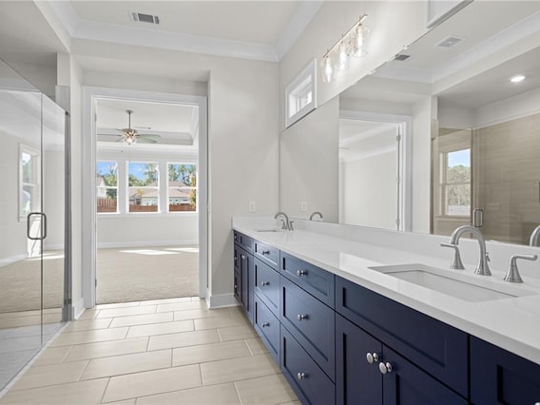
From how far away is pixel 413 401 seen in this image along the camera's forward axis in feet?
2.92

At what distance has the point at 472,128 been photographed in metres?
1.35

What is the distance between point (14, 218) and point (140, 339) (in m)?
1.29

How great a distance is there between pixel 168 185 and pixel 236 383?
22.8 ft

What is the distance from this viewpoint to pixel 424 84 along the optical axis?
5.34 feet

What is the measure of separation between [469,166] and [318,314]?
2.97 ft

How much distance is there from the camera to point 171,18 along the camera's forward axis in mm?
2965

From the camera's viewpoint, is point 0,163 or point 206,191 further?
point 206,191

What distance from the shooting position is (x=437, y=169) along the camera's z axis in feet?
5.03

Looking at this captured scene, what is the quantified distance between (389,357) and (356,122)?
1.60 metres

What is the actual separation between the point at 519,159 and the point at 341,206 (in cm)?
131

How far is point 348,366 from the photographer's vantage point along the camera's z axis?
1.22 meters

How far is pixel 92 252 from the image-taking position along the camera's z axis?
11.2 ft

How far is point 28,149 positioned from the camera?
7.57 feet

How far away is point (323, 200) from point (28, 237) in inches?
88.9

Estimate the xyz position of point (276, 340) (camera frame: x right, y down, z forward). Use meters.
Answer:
(0.04, 0.88, 2.06)

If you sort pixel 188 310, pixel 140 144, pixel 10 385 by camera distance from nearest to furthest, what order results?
pixel 10 385 < pixel 188 310 < pixel 140 144

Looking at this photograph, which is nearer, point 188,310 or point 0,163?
point 0,163

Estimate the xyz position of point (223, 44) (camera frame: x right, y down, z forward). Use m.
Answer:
(-0.49, -1.67, 3.39)

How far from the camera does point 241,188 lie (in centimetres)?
349

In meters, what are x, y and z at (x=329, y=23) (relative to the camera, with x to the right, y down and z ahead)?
(0.47, -1.41, 2.54)

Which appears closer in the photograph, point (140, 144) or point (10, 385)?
point (10, 385)

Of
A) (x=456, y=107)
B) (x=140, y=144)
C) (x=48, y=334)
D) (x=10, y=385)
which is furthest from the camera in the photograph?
(x=140, y=144)
